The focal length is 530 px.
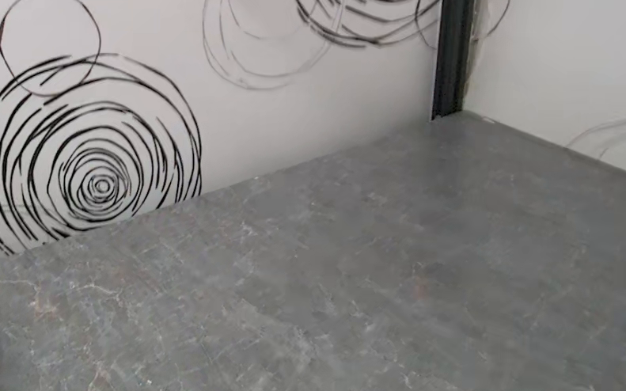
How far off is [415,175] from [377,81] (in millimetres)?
195

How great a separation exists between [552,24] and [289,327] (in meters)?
0.531

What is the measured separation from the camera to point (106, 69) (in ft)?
2.082

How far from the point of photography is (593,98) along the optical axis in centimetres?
77.8

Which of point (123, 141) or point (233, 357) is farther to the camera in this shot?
point (123, 141)

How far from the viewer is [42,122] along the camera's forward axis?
0.611m

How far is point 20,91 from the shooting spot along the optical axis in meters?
0.585

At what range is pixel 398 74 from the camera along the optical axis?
0.878 meters

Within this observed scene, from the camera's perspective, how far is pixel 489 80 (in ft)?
2.934

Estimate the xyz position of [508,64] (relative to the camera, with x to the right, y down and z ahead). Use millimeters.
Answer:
(248, -166, 866)

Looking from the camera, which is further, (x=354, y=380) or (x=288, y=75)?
(x=288, y=75)

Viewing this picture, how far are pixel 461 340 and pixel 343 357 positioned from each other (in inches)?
3.72

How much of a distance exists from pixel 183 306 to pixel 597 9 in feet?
1.896

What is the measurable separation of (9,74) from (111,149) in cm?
15.9

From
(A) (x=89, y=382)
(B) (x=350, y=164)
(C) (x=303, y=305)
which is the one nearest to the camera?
(A) (x=89, y=382)

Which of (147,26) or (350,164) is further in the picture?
(350,164)

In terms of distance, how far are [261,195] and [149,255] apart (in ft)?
0.561

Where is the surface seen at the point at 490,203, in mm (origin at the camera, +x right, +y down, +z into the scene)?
(176, 10, 663)

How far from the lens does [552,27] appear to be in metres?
0.803

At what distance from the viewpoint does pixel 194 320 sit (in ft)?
1.608

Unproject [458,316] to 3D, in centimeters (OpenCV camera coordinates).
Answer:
(11.4, 9.8, 50.8)

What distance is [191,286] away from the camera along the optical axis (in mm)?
532

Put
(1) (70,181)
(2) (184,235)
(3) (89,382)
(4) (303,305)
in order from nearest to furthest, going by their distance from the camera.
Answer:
1. (3) (89,382)
2. (4) (303,305)
3. (2) (184,235)
4. (1) (70,181)
